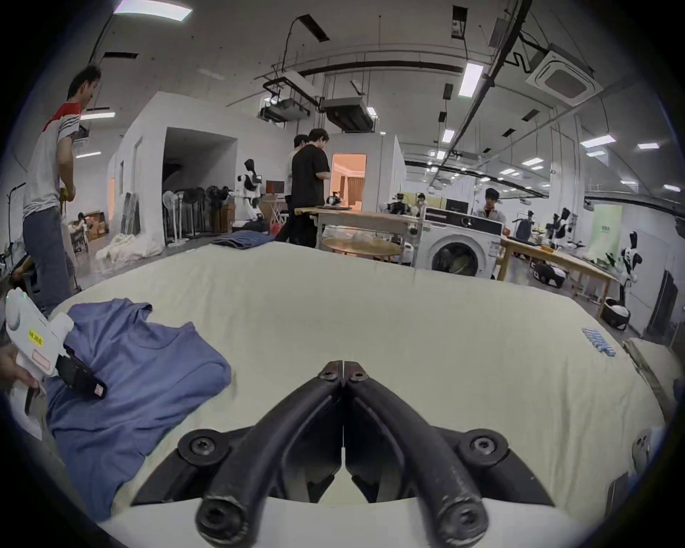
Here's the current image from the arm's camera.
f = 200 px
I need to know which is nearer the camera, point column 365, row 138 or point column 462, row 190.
Point column 365, row 138.
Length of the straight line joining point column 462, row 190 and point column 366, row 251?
7.98 metres.
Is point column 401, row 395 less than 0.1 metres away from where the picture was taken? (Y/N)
N.
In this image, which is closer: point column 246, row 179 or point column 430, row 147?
Point column 246, row 179.
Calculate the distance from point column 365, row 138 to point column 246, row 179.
4.27 metres.
